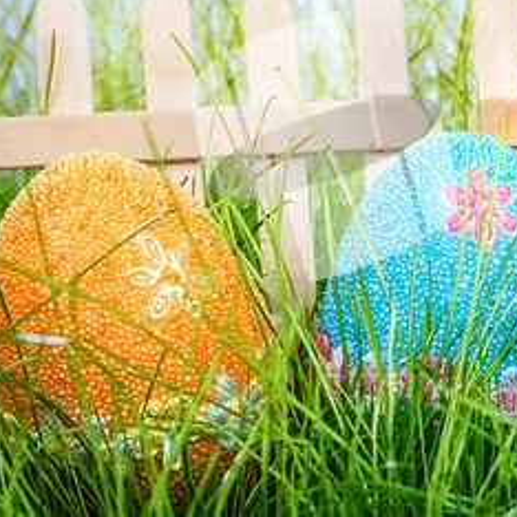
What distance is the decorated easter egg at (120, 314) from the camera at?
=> roughly 0.373 m
